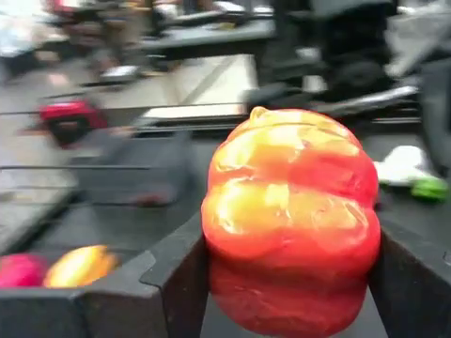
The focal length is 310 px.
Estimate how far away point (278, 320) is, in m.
0.088
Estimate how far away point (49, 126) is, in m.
2.796
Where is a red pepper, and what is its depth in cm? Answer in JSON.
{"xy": [20, 270], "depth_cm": 34.9}
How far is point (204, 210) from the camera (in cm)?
9.2
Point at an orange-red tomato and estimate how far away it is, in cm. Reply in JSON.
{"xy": [291, 230], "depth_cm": 8.1}
